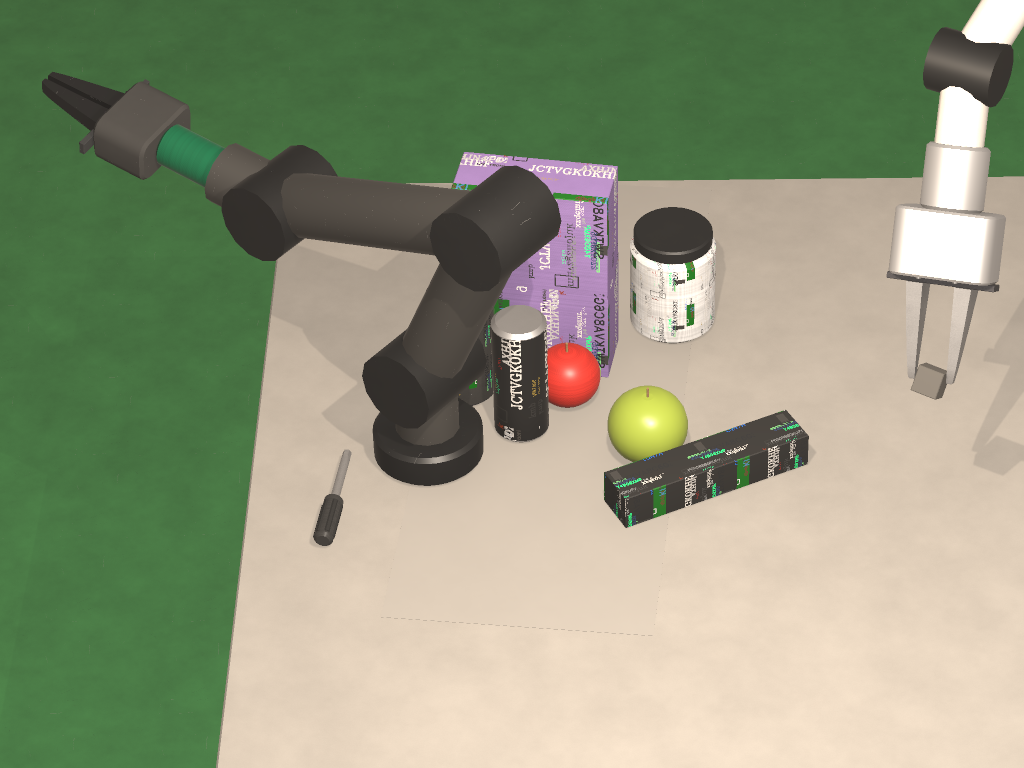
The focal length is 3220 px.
Looking at the box seen at (x=705, y=468), how wide is it, in feet? Use a full sentence.

The estimated width of the box seen at (x=705, y=468) is 0.2 ft.

the depth at the can seen at (x=520, y=373), in feet? Use a full sentence.

Along the camera's viewing axis, the can seen at (x=520, y=373) is 10.0 ft out.

What's the overall length of the jar seen at (x=672, y=275), in feet? Use a full sentence.

Judging from the image, the jar seen at (x=672, y=275) is about 0.4 ft long.

Is the jar seen at (x=672, y=275)'s width bigger than 0.2 ft?

yep

What's the overall length of the box seen at (x=705, y=468), in feet? Use a full sentence.

A ruler laid along the box seen at (x=705, y=468) would read about 0.7 ft.

Does a 0.094 ft opening suffice to grasp the can seen at (x=520, y=373) across its width?

nope

